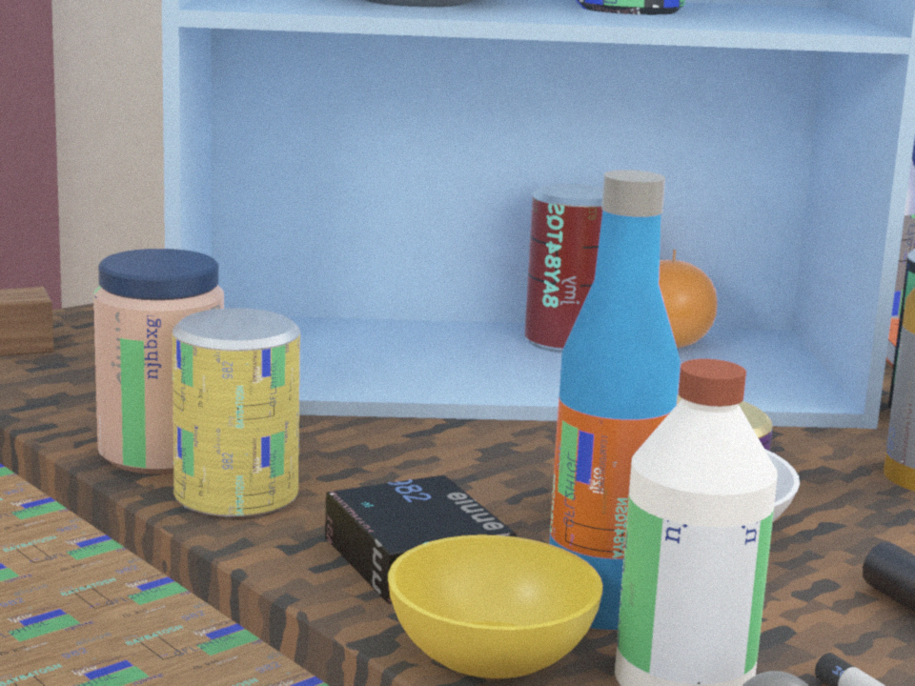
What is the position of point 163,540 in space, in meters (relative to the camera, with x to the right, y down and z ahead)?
(-0.169, 0.114, 0.915)

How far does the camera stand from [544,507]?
96.7 centimetres

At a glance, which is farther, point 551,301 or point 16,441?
point 551,301

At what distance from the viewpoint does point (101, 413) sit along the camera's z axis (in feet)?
3.252

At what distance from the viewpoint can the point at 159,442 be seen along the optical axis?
0.979m

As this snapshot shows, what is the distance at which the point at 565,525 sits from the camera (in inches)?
32.01

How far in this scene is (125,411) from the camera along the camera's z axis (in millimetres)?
976

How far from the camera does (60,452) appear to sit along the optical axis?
102.0 centimetres

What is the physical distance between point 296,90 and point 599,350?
53.9 cm

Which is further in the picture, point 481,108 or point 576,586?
point 481,108

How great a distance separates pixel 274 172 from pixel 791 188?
1.365 feet

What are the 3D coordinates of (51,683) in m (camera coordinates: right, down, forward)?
(-0.504, 0.424, 1.976)

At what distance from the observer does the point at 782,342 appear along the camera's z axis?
1285 millimetres

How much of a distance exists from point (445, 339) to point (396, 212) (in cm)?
11.1

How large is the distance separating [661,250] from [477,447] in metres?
0.316

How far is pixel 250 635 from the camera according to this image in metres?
2.119

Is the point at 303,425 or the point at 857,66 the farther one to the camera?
the point at 857,66
